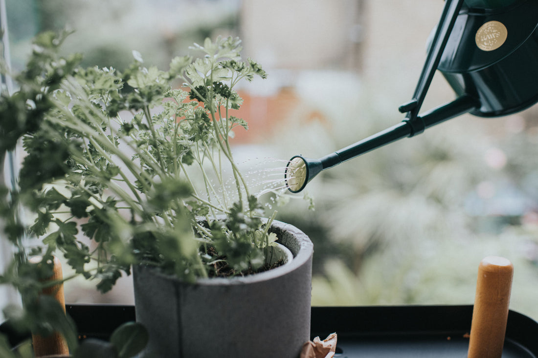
### how long the grey concrete pot in real life
Round it.
13 cm

### Let me know whether the black nozzle tube exceeds 3 cm in width. Yes or no?
No

### Quick check: width of the wooden tool handle near (490, 307)? Round it.
3 cm

